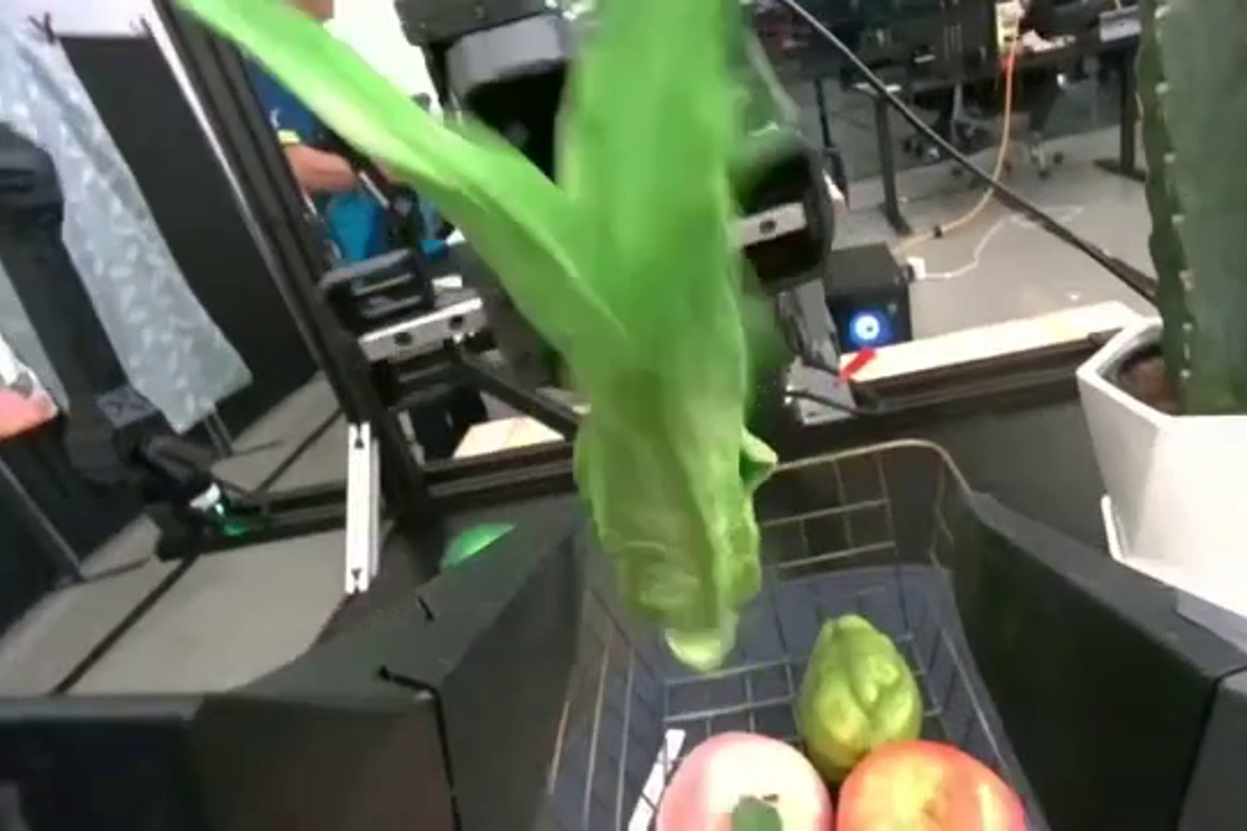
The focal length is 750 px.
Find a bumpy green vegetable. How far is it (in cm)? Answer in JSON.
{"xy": [855, 684], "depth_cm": 35.5}
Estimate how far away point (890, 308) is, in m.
2.09
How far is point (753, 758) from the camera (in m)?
0.31
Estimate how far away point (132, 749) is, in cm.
3.4
